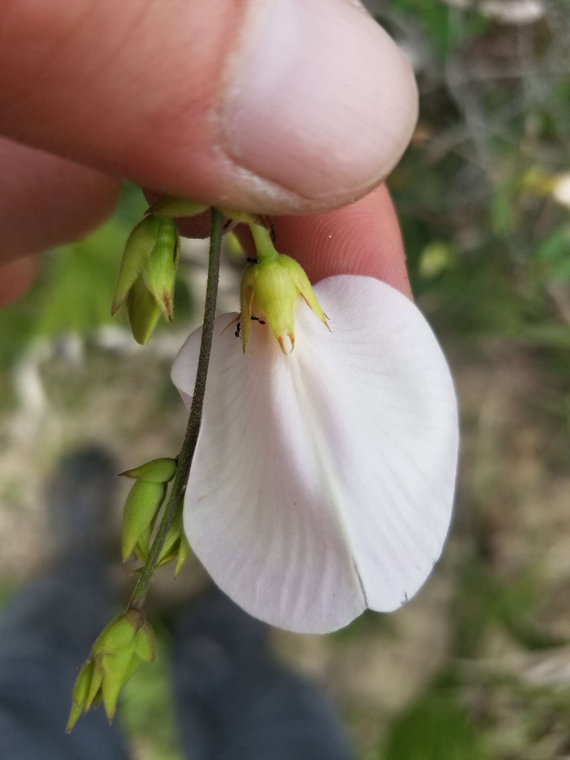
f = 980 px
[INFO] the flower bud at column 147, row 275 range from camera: 3.1 in
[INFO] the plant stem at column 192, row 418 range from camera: 3.3 in
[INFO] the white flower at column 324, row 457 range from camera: 3.4 in
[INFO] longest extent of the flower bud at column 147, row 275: 0.4 in
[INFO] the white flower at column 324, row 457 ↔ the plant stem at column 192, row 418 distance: 0.5 in
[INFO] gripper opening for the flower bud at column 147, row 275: 0.2 in
